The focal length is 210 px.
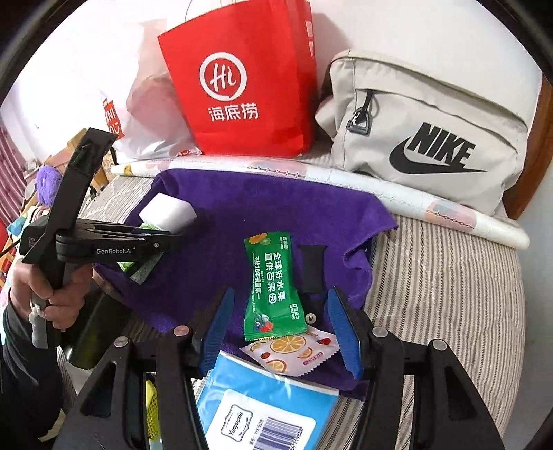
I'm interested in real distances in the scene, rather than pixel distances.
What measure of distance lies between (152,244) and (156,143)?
0.288 metres

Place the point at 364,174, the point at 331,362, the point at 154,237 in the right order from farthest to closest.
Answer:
the point at 364,174, the point at 154,237, the point at 331,362

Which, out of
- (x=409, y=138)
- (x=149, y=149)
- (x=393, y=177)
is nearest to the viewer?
(x=409, y=138)

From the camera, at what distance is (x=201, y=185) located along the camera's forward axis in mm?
303

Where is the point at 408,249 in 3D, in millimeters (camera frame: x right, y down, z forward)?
(154, 16, 225)

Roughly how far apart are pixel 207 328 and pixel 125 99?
1.386ft

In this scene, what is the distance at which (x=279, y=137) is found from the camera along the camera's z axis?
0.312 meters

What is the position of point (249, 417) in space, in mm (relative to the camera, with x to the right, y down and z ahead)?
(-21, 118, 100)

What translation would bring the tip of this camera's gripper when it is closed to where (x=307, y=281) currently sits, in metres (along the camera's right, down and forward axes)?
(0.026, 0.010, 0.084)

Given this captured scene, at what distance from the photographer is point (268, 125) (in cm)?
29.9

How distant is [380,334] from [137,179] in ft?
1.704

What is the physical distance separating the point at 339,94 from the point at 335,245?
0.204 m

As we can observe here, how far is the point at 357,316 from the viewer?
0.282 ft

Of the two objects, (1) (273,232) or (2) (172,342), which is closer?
(2) (172,342)

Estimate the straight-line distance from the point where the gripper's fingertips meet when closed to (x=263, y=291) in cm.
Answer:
7.5

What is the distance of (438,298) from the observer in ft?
0.603

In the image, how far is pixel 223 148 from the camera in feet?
1.198

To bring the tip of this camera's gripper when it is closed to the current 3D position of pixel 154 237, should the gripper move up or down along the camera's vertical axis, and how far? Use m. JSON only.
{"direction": "up", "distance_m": 0.034}

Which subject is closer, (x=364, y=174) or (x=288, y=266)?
(x=288, y=266)

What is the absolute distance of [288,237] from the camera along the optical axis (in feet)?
0.802

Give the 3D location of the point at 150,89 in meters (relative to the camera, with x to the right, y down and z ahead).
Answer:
(-0.247, -0.276, 0.275)

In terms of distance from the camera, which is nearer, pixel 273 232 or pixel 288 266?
pixel 288 266

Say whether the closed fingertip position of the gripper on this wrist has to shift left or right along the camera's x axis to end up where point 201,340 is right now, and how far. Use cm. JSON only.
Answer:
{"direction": "left", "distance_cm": 3.2}

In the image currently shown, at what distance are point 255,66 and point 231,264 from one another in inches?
10.43

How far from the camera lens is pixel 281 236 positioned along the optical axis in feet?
0.808

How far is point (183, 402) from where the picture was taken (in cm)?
4.2

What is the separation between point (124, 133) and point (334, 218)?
1.388ft
